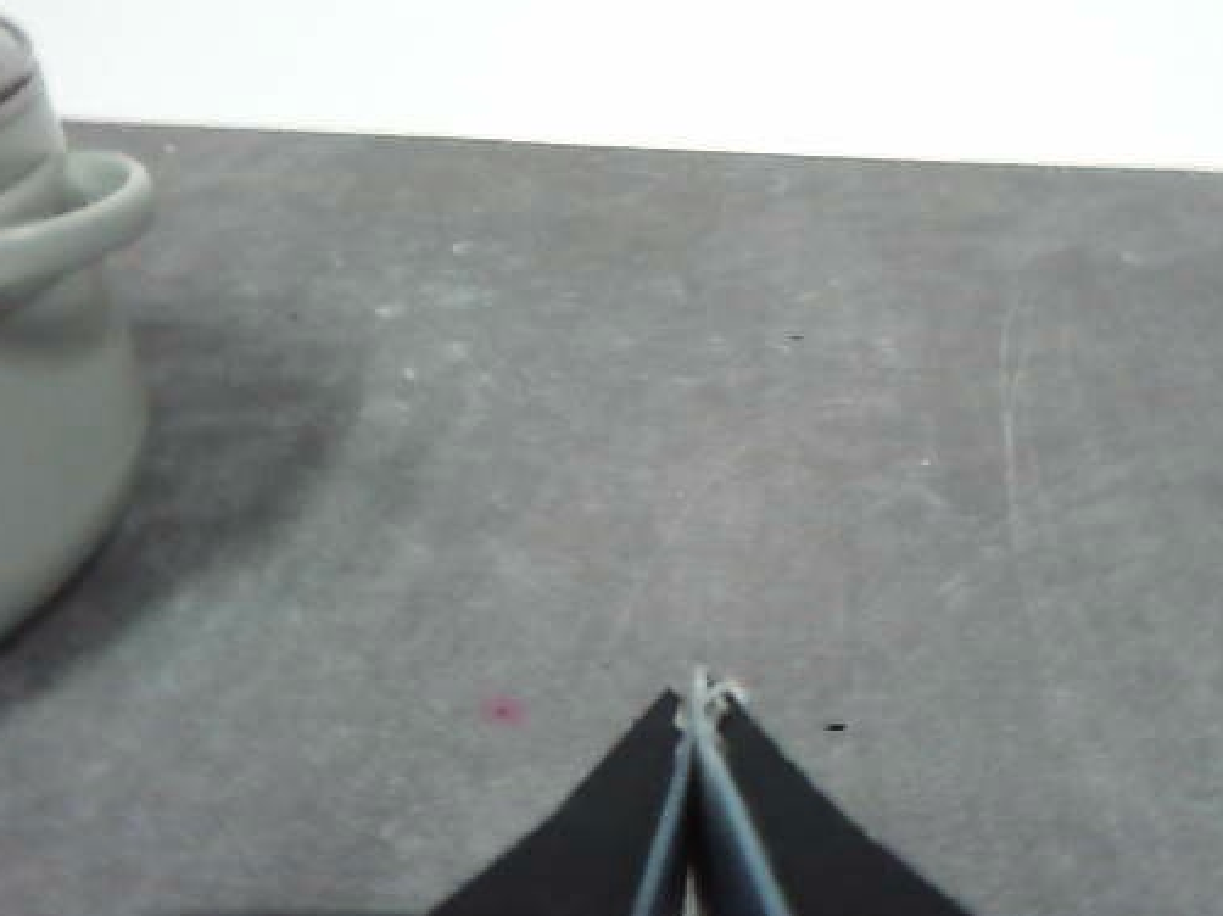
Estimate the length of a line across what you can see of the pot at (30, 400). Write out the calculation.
Physical span ≈ 14.8 cm
Opposite edges: (30, 49), (30, 610)
Span in the image = 610 - 49 = 561 px
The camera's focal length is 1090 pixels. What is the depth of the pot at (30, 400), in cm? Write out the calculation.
Depth = focal length * physical span / span in the image = 1090 * 14.8 / 561 = 28.8 cm
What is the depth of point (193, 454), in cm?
39.3
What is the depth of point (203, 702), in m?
0.29
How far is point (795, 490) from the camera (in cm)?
39.0
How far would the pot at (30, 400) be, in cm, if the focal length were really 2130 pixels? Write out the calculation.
Depth = focal length * physical span / span in the image = 2130 * 14.8 / 561 = 56.2 cm
